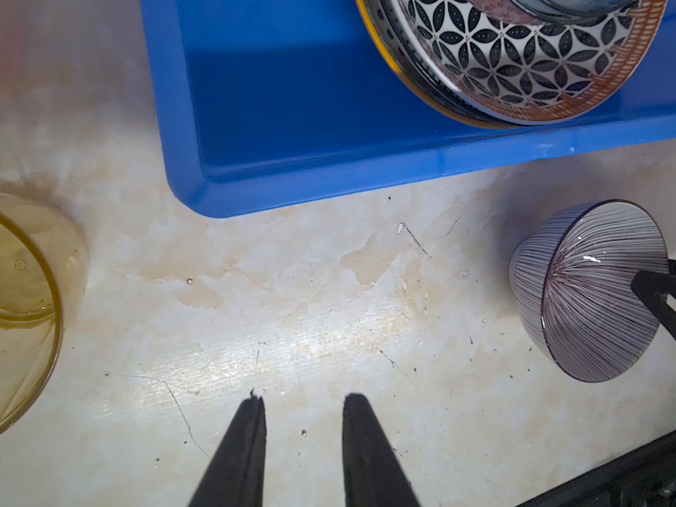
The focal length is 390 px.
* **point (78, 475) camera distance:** 8.8 in
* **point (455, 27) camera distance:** 9.0 in
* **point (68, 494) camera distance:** 8.8 in
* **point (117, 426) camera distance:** 8.9 in
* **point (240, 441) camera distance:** 3.2 in
